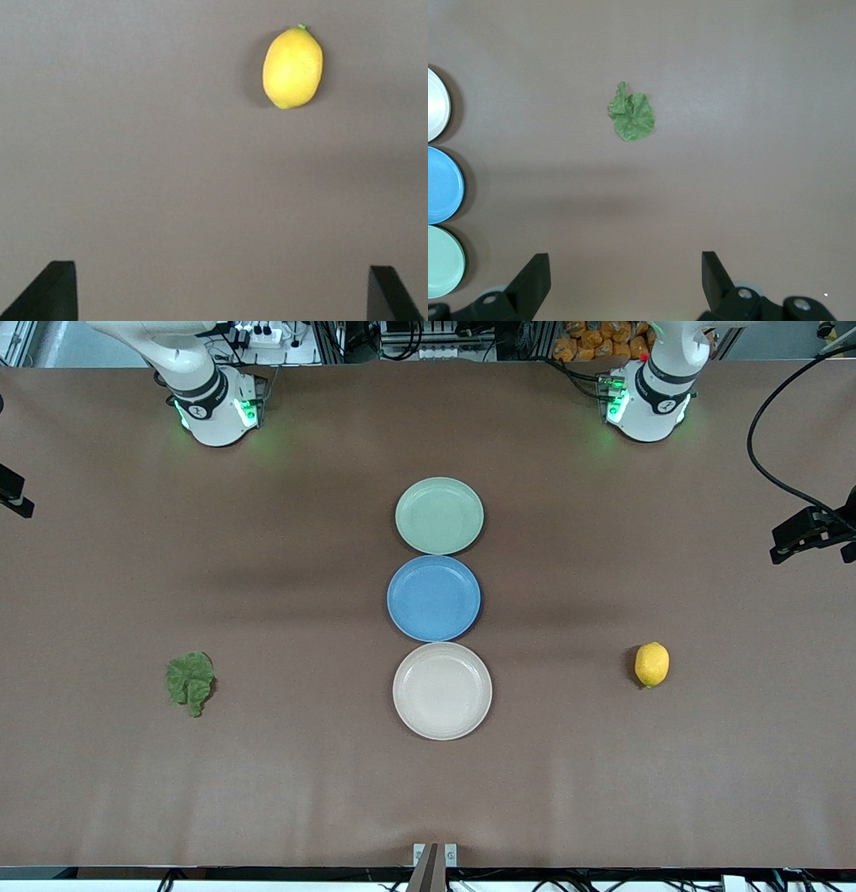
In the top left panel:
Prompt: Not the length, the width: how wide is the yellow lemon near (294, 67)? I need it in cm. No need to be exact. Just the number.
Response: 7

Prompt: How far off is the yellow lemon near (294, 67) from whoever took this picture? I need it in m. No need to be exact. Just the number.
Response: 0.52

